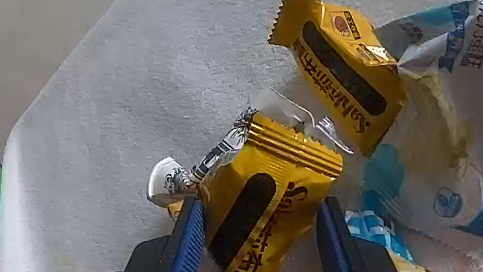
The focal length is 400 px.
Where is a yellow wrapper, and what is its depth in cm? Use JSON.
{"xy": [342, 59], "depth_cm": 15.5}
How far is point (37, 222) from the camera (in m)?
0.297
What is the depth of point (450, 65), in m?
0.123
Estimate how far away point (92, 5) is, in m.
0.618
